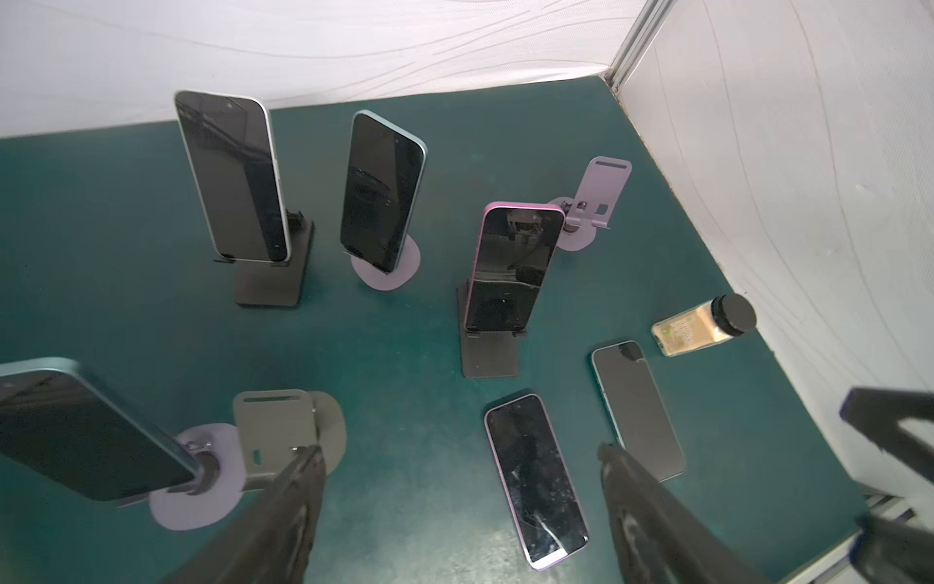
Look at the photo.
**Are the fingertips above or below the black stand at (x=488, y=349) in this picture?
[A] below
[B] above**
A

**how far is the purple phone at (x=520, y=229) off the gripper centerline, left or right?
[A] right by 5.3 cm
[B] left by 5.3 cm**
A

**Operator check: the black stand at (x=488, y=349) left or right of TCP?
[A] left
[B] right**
B

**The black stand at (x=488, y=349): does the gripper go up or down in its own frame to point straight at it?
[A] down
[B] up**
A

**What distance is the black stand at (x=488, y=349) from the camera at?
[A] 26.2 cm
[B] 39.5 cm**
B

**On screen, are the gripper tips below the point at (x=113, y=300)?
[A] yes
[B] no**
A

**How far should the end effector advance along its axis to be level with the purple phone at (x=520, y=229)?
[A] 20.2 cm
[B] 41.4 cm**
A

